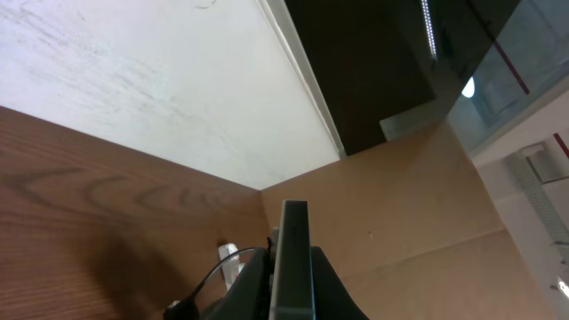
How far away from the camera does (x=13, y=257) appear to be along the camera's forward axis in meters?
0.323

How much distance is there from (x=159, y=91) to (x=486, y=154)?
10.442 ft

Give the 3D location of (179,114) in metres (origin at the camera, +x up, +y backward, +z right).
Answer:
(0.082, -0.514, -0.192)

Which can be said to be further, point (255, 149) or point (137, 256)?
point (255, 149)

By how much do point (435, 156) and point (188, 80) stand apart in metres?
0.888

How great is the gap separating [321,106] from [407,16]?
9.75 inches

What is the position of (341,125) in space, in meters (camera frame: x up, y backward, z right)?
(0.111, -0.926, 0.175)

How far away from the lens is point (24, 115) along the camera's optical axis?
0.392 meters

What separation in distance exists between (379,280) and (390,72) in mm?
674

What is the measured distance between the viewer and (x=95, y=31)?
315 mm

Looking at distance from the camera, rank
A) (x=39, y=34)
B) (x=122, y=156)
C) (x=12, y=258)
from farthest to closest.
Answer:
(x=122, y=156) > (x=12, y=258) > (x=39, y=34)

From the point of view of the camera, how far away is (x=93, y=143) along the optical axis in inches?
19.09

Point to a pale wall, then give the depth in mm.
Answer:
(134, 81), 403 mm

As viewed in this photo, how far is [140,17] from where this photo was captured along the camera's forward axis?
314mm

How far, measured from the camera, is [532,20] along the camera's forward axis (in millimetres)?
2896

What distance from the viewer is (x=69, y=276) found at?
0.370 m

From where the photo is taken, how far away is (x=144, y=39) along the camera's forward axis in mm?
343

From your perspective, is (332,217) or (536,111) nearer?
(332,217)

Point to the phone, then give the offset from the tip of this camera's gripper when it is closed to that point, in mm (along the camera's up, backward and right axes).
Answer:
[292, 253], offset (8, 17, 3)
